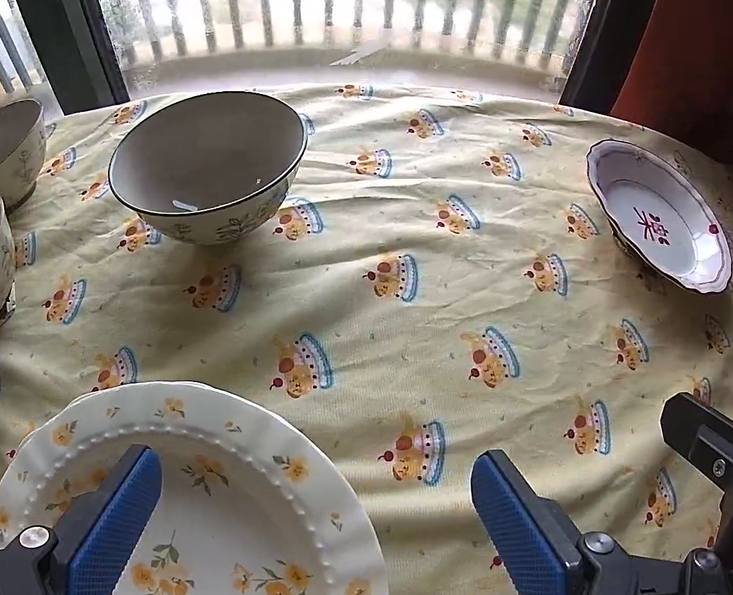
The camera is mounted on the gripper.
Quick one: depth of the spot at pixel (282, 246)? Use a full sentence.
The spot at pixel (282, 246) appears at a camera distance of 29.2 cm.
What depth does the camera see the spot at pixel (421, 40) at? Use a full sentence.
The spot at pixel (421, 40) lies at roughly 55.0 cm from the camera.
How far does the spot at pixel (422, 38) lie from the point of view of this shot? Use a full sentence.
From the lens, the spot at pixel (422, 38) is about 54.7 cm away.
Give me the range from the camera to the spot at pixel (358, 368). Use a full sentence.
The z-distance from the camera to the spot at pixel (358, 368) is 24.9 cm.
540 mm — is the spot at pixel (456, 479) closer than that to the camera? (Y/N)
Y.
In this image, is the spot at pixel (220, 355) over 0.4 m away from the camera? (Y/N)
N.
